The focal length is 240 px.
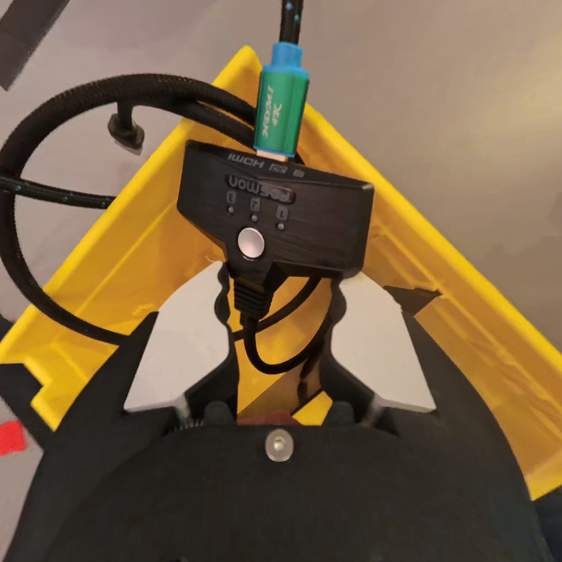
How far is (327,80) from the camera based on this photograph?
0.191 m

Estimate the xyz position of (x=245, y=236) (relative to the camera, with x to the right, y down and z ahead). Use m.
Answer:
(-0.016, -0.020, 0.107)

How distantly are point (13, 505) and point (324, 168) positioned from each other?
1.709 feet

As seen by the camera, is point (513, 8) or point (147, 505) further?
point (513, 8)

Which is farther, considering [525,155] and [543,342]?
[525,155]

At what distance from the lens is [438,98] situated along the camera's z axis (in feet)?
0.594

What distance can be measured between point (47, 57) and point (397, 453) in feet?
1.285

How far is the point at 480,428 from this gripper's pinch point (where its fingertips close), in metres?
0.109

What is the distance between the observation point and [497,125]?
6.96 inches

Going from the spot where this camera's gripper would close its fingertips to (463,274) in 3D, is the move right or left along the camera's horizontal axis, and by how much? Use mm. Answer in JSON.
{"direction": "right", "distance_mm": 76}

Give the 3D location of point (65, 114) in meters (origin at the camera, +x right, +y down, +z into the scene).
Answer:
(-0.079, -0.061, 0.086)

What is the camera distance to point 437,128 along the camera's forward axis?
18.3 centimetres

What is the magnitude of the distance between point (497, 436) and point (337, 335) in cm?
4.3

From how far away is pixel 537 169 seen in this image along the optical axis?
17.6 cm

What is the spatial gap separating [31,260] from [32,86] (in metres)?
0.170

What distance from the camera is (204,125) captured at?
102mm

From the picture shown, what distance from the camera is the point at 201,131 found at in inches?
4.38

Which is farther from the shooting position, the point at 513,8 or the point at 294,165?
the point at 513,8

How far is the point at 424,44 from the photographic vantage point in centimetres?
17.9

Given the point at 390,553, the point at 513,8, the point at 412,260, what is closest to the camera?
the point at 390,553

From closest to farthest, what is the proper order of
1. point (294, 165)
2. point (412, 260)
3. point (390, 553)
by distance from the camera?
point (390, 553) → point (294, 165) → point (412, 260)

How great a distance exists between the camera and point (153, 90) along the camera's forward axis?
0.092 m

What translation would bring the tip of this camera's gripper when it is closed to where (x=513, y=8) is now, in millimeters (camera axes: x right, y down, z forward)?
(166, -184, 26)

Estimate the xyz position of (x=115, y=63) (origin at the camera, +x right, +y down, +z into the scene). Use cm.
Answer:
(-15.1, -19.9, 21.6)

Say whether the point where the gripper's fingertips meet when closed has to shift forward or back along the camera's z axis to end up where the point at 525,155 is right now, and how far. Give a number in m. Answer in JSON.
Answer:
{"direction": "forward", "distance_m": 0.033}

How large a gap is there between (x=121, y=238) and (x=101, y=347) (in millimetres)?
96

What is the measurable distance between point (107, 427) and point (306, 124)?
0.125 meters
